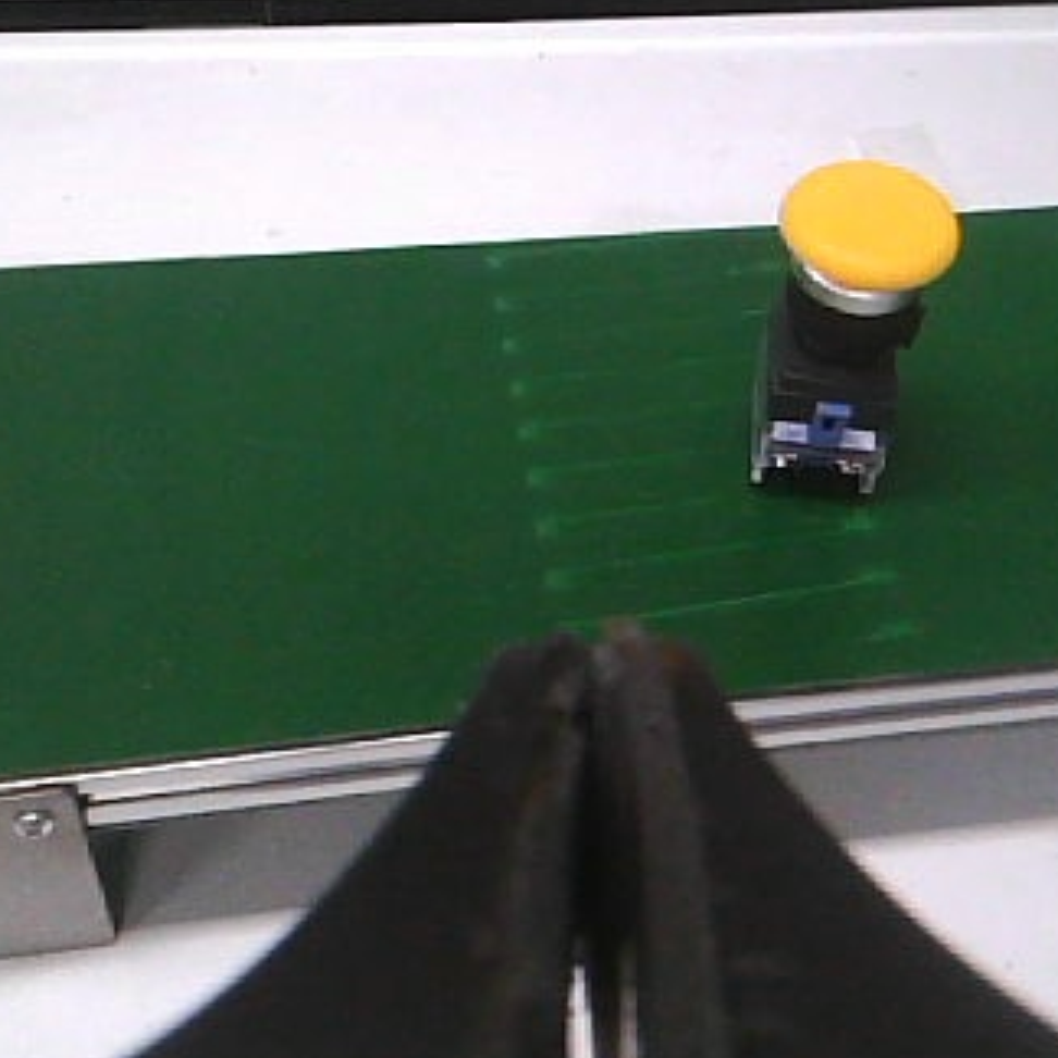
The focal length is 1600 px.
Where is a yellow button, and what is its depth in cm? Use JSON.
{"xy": [863, 223], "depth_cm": 33.2}
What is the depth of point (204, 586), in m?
0.349
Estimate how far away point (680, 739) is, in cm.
9.9
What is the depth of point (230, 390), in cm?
38.9
